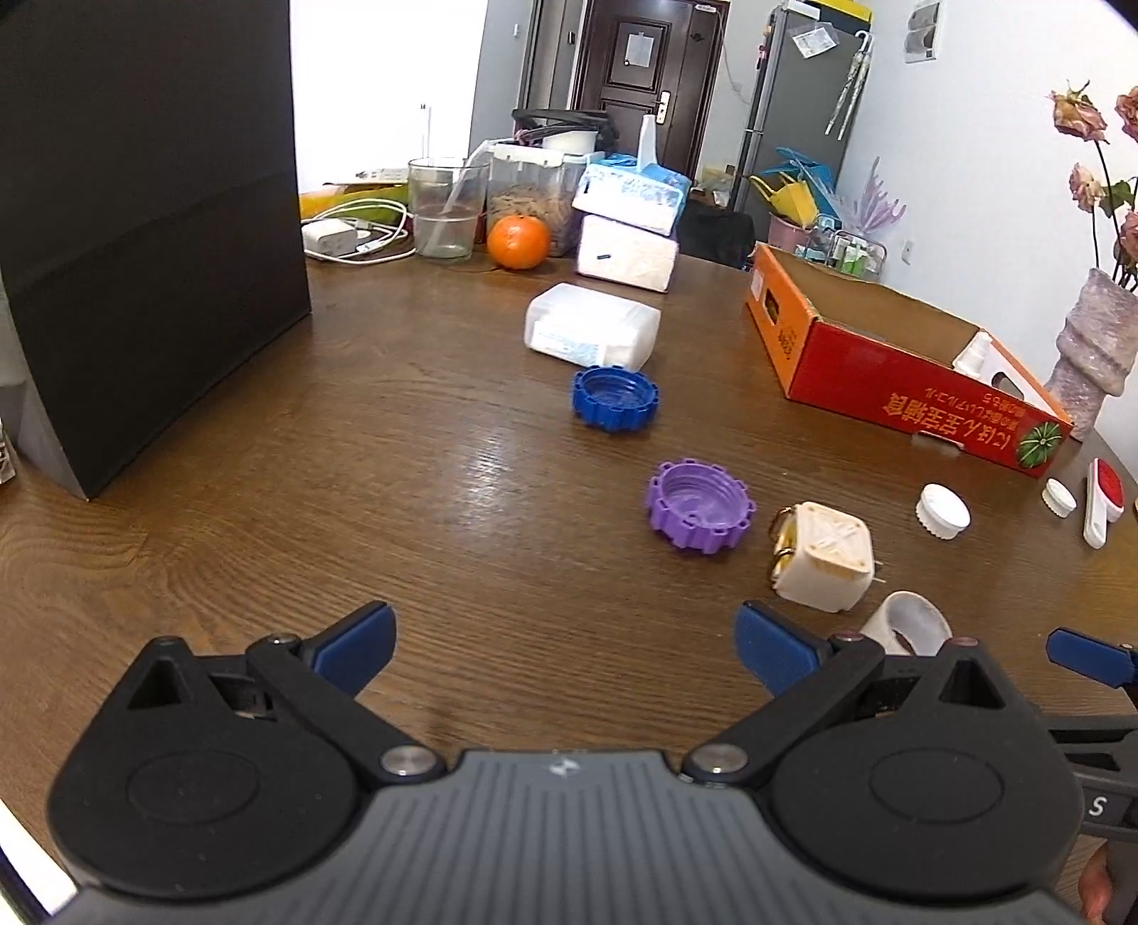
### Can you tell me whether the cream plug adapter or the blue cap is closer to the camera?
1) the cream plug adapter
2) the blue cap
1

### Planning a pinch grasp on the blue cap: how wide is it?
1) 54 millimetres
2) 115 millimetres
1

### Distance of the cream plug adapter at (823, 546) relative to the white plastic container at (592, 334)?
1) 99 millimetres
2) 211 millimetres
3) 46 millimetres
2

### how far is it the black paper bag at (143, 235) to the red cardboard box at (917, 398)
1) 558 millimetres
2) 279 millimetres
1

